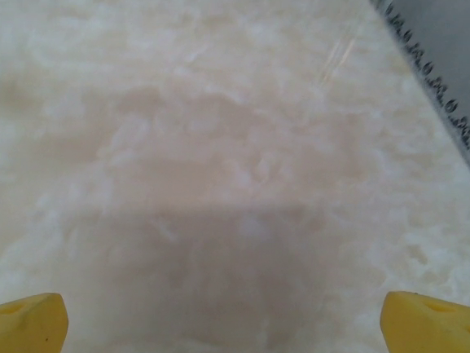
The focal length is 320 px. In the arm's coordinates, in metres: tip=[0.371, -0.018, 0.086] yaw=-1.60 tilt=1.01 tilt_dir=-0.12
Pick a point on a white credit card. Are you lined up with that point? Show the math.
White credit card: pixel (436, 24)
Going straight down, the gripper lands at: (202, 340)
Gap right in the image ≈ 0.254 m
Gap up in the image ≈ 0.325 m
Image right, in the arm's axes = (cos(yaw), sin(yaw)) = (cos(-1.60), sin(-1.60)) = (-0.029, -1.000)
Image up, in the arm's axes = (-sin(yaw), cos(yaw)) = (1.000, -0.029)
Move = gap right × image right + gap up × image up = 0.254 × (-0.029, -1.000) + 0.325 × (1.000, -0.029) = (0.318, -0.263) m
New position = tip + move = (0.371, -0.018) + (0.318, -0.263) = (0.689, -0.281) m
Length of the move = √(0.318² + (-0.263)²) = 0.413 m
Lined up (within 0.02 m)? 0.413 ≥ 0.02, so no
